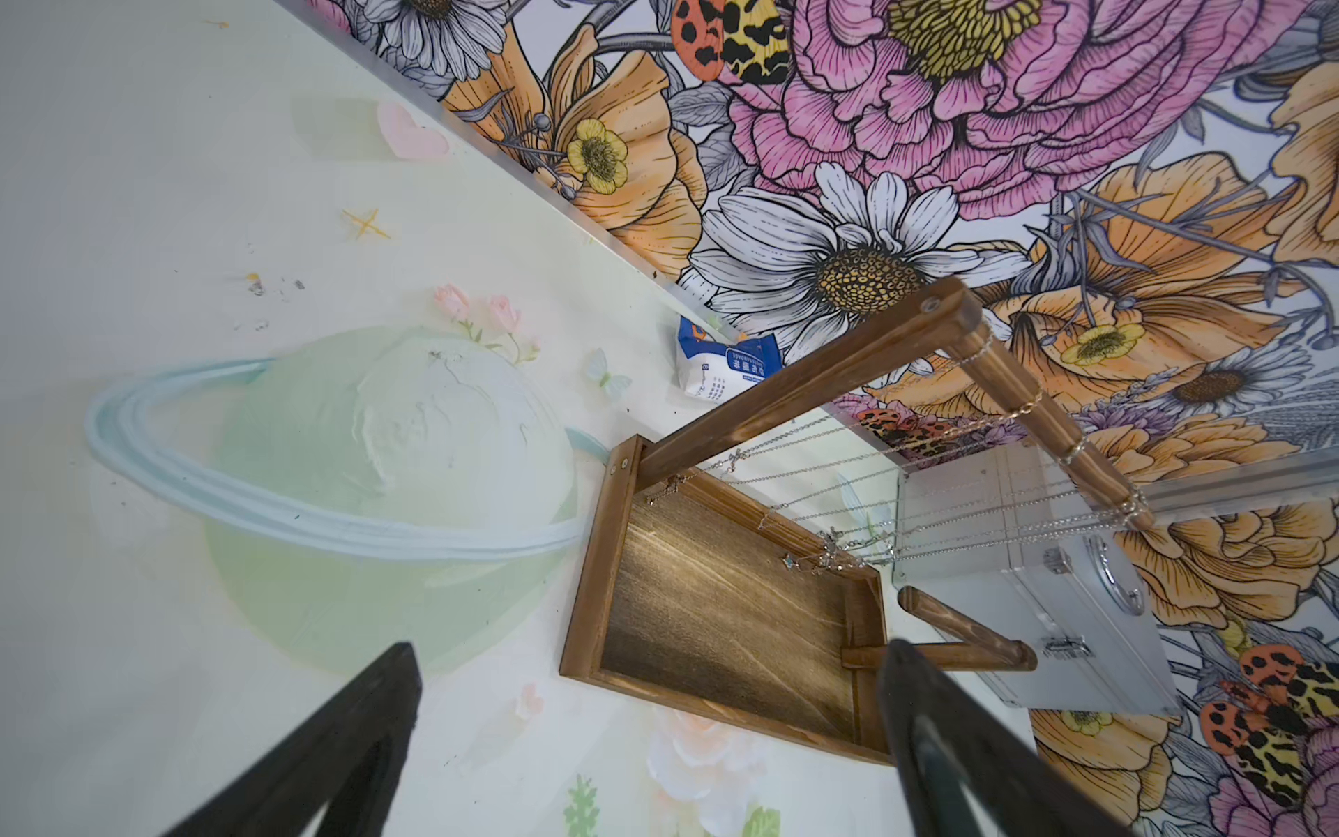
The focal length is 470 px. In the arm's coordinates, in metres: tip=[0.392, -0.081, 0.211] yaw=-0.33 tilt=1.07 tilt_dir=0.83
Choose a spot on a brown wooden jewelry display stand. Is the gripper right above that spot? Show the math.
Brown wooden jewelry display stand: pixel (708, 632)
Going straight down, the gripper lands at: (422, 663)
Error right in the image ≈ 0.200 m
Error up in the image ≈ 0.019 m
Image right, in the arm's axes = (cos(yaw), sin(yaw)) = (cos(-0.33), sin(-0.33)) = (0.946, -0.324)
Image up, in the arm's axes = (-sin(yaw), cos(yaw)) = (0.324, 0.946)
Move = error right × image right + error up × image up = 0.200 × (0.946, -0.324) + 0.019 × (0.324, 0.946) = (0.195, -0.047) m
Goal = tip + move = (0.392, -0.081) + (0.195, -0.047) = (0.587, -0.128) m
Distance to move = √(0.195² + (-0.047)²) = 0.201 m
Lined up (within 0.02 m)? 0.201 ≥ 0.02, so no
